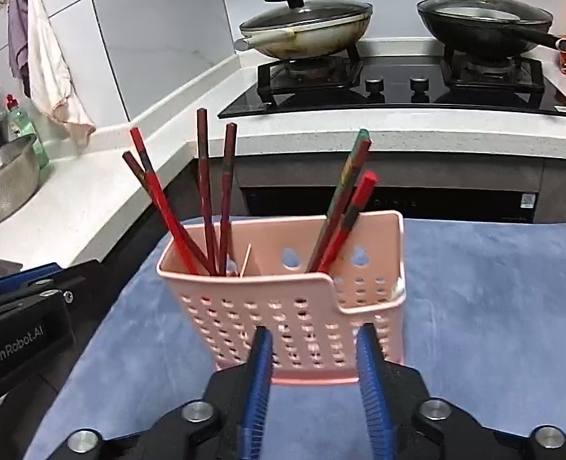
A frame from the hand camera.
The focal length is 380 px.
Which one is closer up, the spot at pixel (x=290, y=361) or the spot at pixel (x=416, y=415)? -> Looks like the spot at pixel (x=416, y=415).
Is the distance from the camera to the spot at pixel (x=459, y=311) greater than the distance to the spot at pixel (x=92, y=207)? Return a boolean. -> false
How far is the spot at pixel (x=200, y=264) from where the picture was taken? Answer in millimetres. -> Close to 338 millimetres.
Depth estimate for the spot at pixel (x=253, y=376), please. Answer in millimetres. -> Looks like 96 millimetres.
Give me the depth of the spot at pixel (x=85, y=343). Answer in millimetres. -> Around 516 millimetres.
